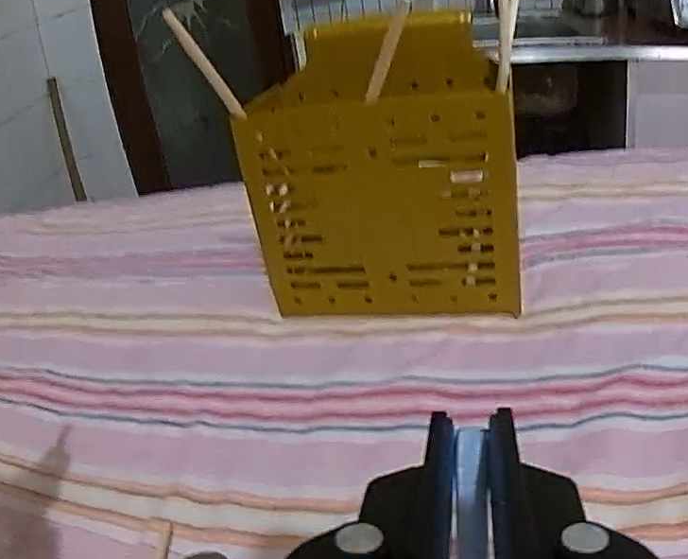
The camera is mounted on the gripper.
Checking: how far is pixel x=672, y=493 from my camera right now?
0.196 m or so.
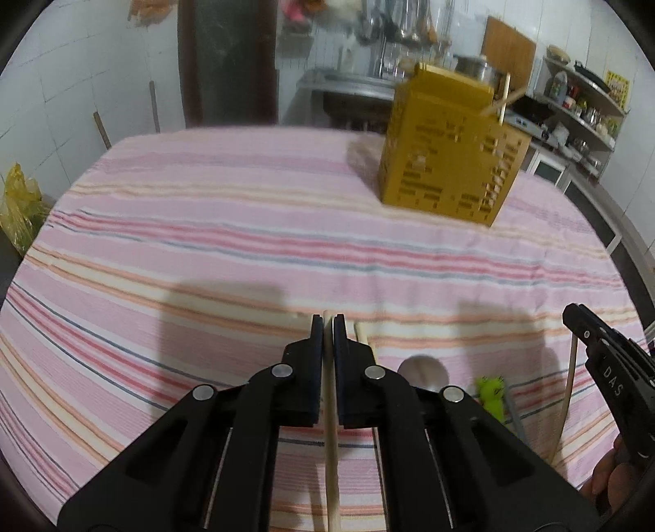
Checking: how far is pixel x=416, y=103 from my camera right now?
0.187 m or so.
